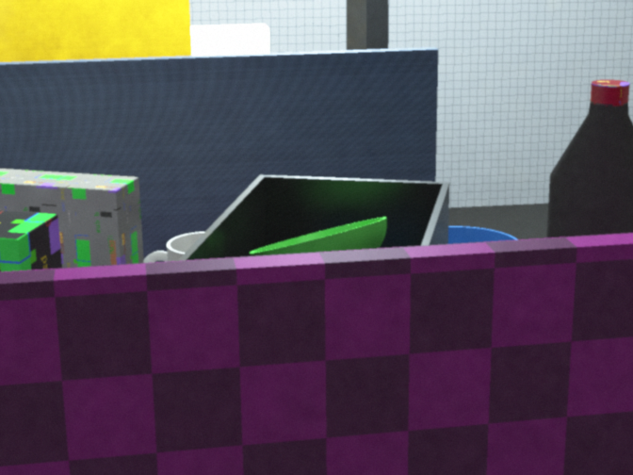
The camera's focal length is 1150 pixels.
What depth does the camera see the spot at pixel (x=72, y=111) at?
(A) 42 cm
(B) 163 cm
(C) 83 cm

(B)

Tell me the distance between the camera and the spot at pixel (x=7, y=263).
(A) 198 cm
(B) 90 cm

(B)

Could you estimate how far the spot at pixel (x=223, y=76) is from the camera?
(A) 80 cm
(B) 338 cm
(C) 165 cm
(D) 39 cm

(C)

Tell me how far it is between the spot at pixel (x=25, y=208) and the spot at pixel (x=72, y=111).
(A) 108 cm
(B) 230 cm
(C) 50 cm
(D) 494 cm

(C)

